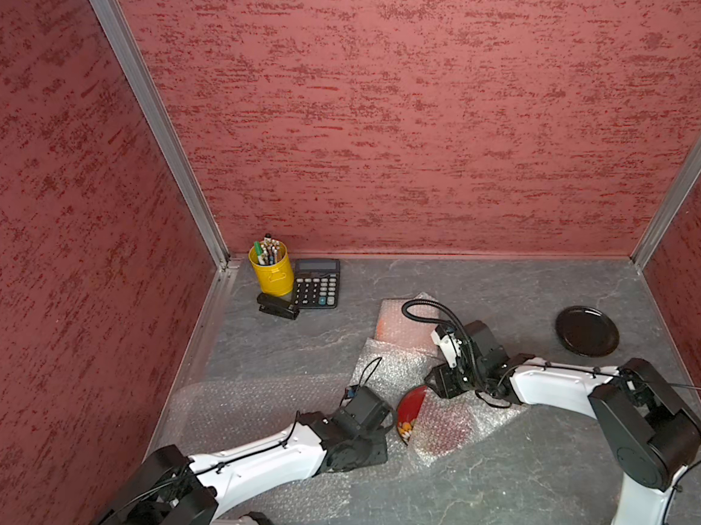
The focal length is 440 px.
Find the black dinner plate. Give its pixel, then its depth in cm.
(577, 327), 107.8 cm
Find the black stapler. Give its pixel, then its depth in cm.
(278, 306), 108.9 cm
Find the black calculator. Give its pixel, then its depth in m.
(317, 280), 1.145 m
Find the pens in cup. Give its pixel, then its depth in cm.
(268, 251), 101.4 cm
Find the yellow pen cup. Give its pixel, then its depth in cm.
(272, 263), 105.3 cm
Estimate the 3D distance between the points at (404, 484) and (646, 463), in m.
0.484
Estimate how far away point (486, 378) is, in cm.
74.6
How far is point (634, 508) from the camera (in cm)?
59.2
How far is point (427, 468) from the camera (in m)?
0.859
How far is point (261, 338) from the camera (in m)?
1.065
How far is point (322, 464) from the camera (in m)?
0.608
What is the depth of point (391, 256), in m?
1.266
